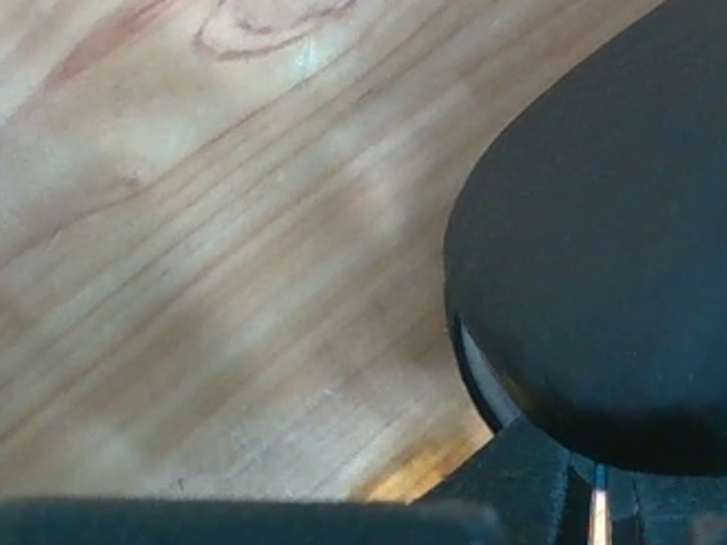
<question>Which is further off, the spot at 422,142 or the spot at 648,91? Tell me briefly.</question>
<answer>Farther: the spot at 422,142</answer>
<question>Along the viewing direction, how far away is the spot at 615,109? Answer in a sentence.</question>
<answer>I'd estimate 92 mm.</answer>
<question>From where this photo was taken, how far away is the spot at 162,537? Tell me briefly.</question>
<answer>Maybe 36 mm.</answer>
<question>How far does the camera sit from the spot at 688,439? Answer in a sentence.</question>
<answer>The spot at 688,439 sits about 71 mm away.</answer>
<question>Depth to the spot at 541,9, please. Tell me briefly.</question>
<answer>Roughly 134 mm.</answer>
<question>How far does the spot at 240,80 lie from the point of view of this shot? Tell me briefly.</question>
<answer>Estimated at 129 mm.</answer>
